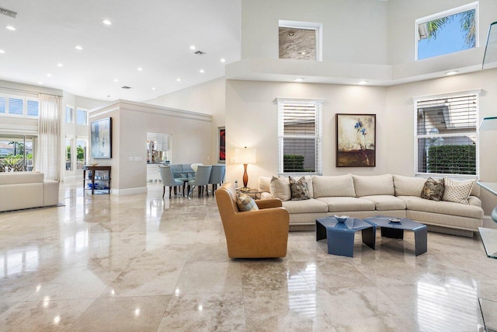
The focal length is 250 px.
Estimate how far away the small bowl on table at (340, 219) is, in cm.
338.1
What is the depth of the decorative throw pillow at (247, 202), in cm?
313.3
